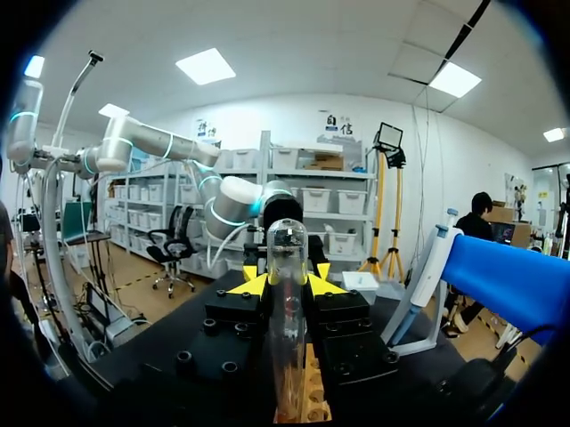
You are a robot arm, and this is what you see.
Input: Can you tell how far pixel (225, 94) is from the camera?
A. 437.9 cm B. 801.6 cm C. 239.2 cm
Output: C. 239.2 cm
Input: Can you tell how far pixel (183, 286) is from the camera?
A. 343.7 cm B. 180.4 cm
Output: B. 180.4 cm
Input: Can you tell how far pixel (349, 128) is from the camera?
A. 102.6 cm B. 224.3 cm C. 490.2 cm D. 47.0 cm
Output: B. 224.3 cm
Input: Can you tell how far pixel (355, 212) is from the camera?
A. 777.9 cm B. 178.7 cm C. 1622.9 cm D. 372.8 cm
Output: B. 178.7 cm
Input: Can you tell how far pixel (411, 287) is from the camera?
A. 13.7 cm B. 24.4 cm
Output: B. 24.4 cm
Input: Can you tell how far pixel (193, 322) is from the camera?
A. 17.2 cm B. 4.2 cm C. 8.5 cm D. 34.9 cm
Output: D. 34.9 cm
